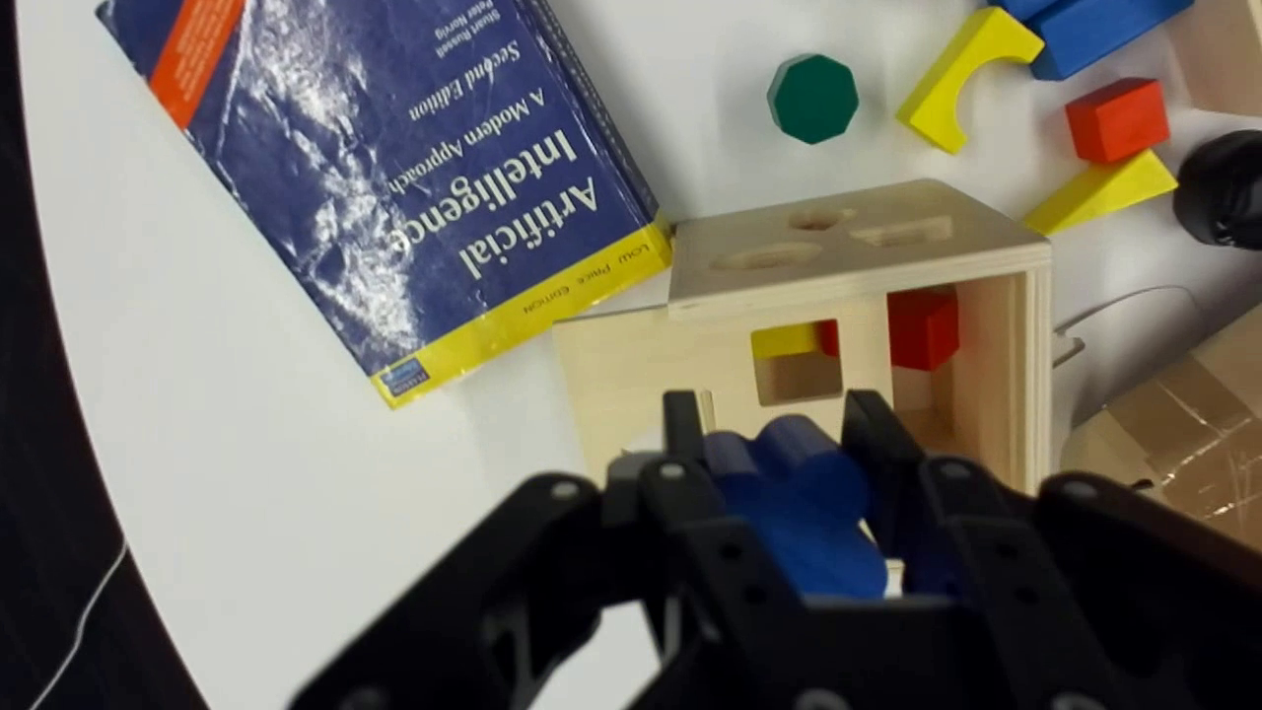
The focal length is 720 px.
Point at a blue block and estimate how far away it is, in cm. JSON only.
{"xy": [807, 522], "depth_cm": 15.3}
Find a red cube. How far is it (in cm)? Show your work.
Pixel: (1117, 119)
Opposite edges: (1108, 86), (1130, 157)
Apparent span = √((1130 − 1108)² + (157 − 86)²) = 74 px
Physical span ≈ 3.6 cm
Depth = focal length × physical span / apparent span = 720 × 3.6 / 74 = 35.0 cm
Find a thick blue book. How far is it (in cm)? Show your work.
Pixel: (394, 187)
Opposite edges: (244, 211), (564, 36)
Apparent span = √((564 − 244)² + (211 − 36)²) = 365 px
Physical span ≈ 18.8 cm
Depth = focal length × physical span / apparent span = 720 × 18.8 / 365 = 37.1 cm
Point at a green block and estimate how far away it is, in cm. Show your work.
Pixel: (812, 98)
Opposite edges: (773, 78), (853, 118)
Apparent span = √((853 − 773)² + (118 − 78)²) = 89 px
Physical span ≈ 4.3 cm
Depth = focal length × physical span / apparent span = 720 × 4.3 / 89 = 34.8 cm
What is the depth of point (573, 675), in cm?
55.1
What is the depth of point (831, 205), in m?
0.377
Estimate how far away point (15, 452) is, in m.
1.344
